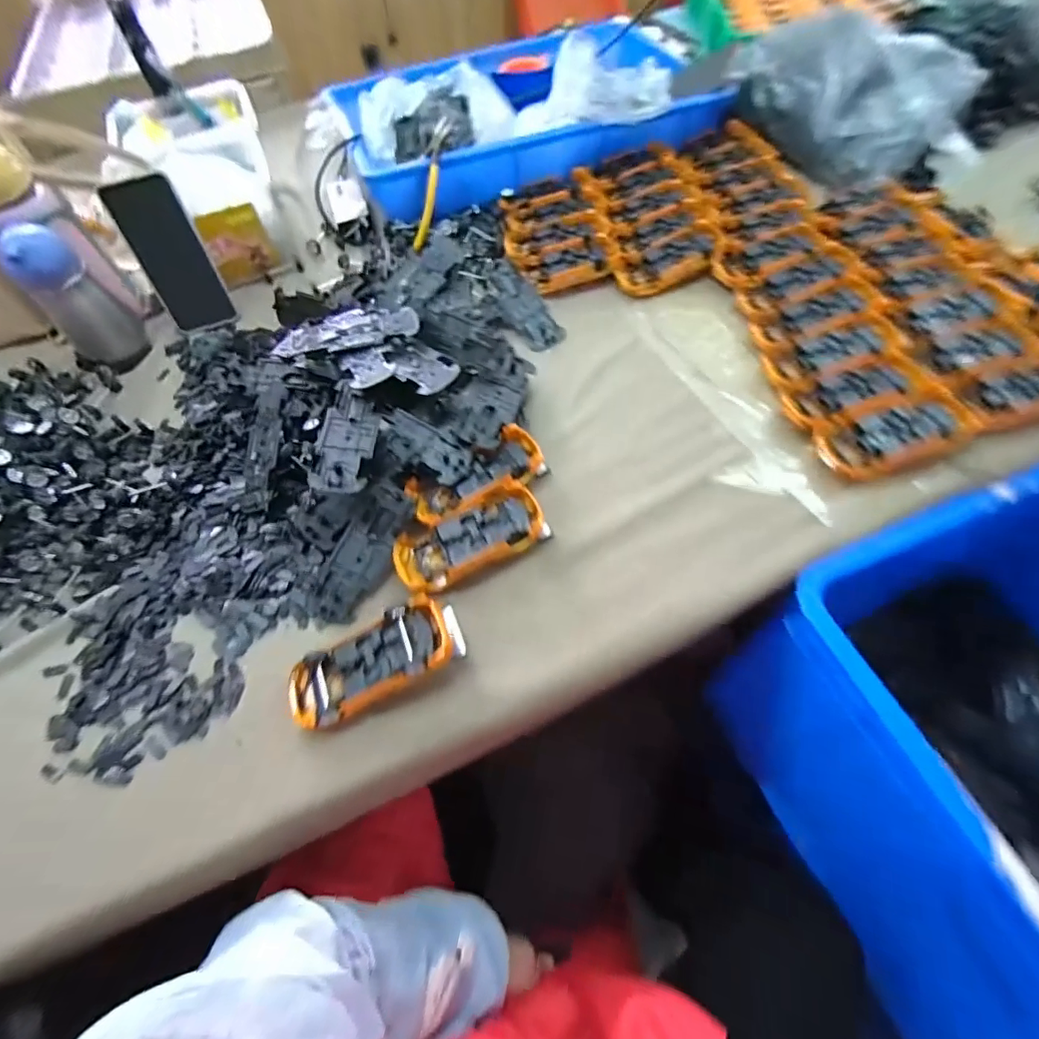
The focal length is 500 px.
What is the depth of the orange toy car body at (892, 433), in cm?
45.7
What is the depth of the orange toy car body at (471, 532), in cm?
44.2
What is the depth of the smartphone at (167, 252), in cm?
59.7
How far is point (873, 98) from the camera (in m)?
0.638
